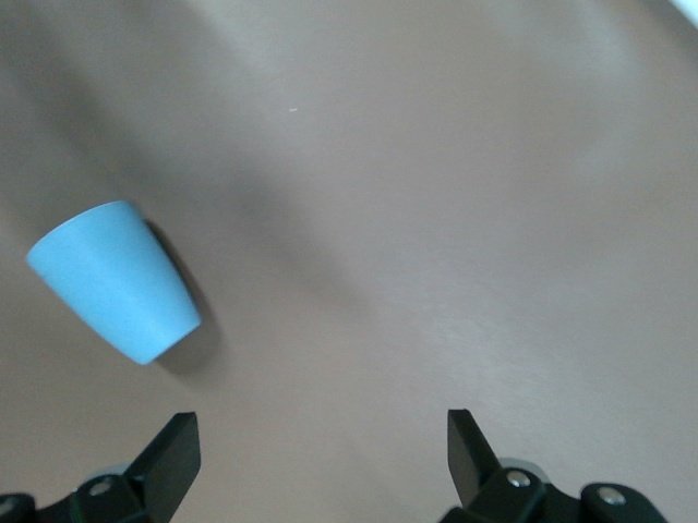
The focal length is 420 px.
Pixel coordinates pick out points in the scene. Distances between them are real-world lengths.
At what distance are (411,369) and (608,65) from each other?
291mm

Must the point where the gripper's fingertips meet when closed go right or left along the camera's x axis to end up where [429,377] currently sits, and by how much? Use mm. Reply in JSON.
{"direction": "right", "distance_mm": 74}

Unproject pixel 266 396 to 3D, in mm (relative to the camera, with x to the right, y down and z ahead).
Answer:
(-69, 108, 343)

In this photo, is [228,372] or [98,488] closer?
[98,488]

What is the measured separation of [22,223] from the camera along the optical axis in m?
0.339

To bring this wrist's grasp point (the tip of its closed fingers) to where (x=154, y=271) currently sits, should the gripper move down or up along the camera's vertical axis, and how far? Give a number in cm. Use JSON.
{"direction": "up", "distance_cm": 5.4}

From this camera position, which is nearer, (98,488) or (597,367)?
(98,488)

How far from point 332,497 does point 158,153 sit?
1.031 feet

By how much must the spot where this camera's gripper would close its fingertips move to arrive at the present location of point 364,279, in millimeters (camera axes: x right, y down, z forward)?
(21, -47, 177)

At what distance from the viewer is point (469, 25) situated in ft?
1.100

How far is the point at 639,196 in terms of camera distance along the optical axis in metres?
0.337

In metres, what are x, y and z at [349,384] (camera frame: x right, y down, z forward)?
(-0.002, 0.098, 0.343)

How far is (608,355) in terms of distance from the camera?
34.1 centimetres

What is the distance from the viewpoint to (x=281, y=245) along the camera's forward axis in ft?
1.117

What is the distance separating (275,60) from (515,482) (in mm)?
335

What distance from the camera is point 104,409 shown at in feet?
1.127

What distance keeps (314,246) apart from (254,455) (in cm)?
17.8

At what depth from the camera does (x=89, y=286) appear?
27.3 centimetres

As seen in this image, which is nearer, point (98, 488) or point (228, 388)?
point (98, 488)

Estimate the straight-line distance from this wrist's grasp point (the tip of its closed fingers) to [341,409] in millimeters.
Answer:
189

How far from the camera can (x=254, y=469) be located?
34.4 centimetres

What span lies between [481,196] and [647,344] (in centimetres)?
18.2

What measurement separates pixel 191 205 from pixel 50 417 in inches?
8.29

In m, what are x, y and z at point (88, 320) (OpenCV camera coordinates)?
(-0.180, 0.040, 0.287)

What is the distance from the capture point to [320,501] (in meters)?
0.345
